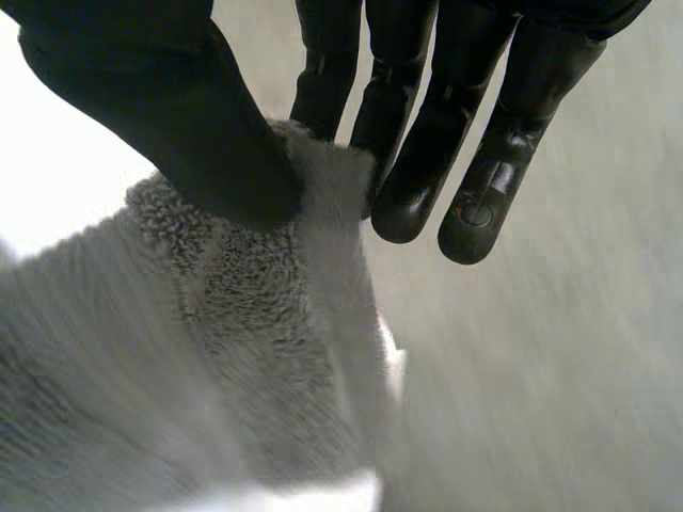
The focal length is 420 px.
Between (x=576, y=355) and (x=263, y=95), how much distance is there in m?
0.629

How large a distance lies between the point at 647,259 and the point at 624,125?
0.191 m

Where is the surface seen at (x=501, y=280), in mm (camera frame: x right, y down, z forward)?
(250, 42, 643)

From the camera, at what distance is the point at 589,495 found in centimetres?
70.2

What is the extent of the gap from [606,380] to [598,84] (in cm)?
43.6

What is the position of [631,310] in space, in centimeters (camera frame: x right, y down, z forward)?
(42.9, 8.6, 60.9)

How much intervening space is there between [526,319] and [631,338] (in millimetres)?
149

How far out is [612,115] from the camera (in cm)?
54.9

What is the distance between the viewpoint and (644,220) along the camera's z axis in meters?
0.575

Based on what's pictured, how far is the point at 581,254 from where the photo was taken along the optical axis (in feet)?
1.990

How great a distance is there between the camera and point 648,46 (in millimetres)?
519

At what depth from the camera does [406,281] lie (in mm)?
677

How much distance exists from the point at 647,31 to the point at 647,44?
0.048 ft

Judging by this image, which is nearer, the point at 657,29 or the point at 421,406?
the point at 657,29

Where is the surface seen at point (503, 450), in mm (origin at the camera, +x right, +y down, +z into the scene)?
(285, 342, 720)

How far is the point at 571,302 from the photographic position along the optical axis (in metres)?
0.628

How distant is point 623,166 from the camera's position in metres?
0.563

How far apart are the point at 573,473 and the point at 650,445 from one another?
0.125 meters

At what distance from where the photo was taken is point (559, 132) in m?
0.568
